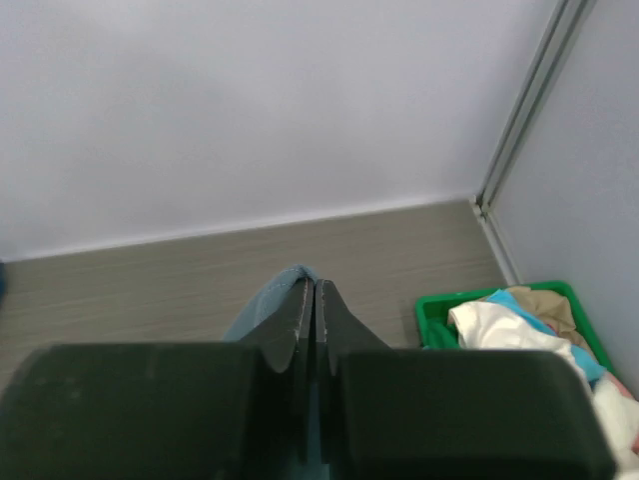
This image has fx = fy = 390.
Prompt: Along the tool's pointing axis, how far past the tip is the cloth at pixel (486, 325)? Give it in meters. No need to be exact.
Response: Around 0.15 meters.

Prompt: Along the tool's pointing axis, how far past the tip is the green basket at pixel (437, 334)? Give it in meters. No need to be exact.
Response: Around 0.17 meters.

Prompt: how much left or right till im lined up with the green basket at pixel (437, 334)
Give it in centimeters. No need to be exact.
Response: Right 16 centimeters.

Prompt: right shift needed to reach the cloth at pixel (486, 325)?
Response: Yep.

